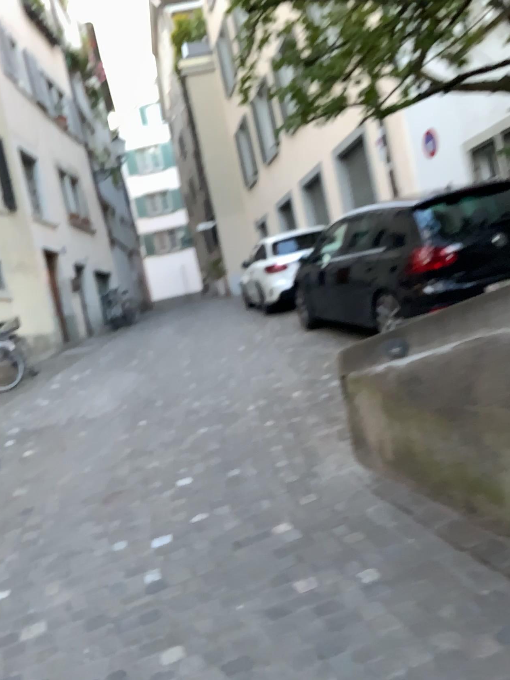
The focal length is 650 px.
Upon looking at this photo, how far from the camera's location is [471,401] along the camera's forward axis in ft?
8.58

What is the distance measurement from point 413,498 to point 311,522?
1.56 feet

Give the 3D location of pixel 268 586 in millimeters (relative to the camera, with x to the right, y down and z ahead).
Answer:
(53, 950, 2525)

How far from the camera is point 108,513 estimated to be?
140 inches

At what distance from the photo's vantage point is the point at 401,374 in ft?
9.98

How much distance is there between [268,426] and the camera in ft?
14.4

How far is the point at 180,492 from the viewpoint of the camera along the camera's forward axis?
3624 millimetres

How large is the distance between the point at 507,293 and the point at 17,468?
3.69 m

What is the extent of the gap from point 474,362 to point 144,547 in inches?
67.5

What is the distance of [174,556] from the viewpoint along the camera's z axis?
2.92m

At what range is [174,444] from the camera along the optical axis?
14.7 feet

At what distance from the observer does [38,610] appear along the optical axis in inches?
108

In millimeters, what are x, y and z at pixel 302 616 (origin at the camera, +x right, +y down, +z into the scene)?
(165, 971, 2302)

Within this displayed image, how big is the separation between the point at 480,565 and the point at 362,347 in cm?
126

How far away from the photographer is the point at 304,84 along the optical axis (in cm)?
345

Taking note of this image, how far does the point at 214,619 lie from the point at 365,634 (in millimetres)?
576

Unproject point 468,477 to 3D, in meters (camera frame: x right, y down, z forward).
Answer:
(0.88, 0.57, 2.69)

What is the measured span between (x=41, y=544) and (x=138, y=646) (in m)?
1.23
